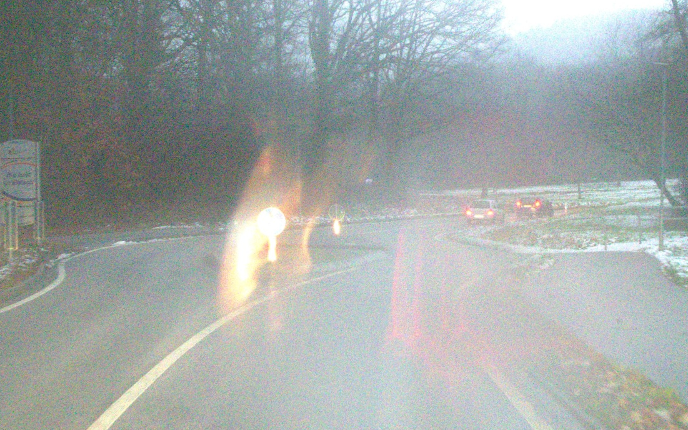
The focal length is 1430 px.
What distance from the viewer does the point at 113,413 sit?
982 centimetres

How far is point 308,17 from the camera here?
1394 inches

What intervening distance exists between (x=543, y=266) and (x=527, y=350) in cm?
1569

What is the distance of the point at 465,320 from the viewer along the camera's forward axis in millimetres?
18240

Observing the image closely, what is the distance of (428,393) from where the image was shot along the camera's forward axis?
11.2m

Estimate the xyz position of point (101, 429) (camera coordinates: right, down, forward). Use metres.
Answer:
(-1.60, 1.41, 9.44)

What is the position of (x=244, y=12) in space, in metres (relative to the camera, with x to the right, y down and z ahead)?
(-2.58, -5.21, 36.96)

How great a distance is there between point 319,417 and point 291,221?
1994 cm

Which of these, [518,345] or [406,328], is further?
[406,328]

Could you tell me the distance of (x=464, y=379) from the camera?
40.0 feet

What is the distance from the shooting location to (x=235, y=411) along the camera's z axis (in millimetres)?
10016

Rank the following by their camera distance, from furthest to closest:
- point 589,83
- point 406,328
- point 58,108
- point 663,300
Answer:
point 589,83 → point 58,108 → point 663,300 → point 406,328

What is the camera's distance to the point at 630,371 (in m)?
11.2

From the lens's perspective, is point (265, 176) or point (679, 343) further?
point (265, 176)

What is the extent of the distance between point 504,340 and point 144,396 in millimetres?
5739

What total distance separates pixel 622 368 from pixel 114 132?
4877cm

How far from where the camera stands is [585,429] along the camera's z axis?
9.41 m

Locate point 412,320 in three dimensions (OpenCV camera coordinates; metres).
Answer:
(0.89, 1.35, 18.40)

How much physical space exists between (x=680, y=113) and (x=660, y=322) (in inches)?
2023

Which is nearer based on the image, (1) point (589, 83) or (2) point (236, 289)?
(2) point (236, 289)

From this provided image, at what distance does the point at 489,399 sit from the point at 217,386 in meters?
2.16

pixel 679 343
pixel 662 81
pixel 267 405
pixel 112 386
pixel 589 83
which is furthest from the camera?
pixel 589 83

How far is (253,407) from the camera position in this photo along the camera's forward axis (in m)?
10.8
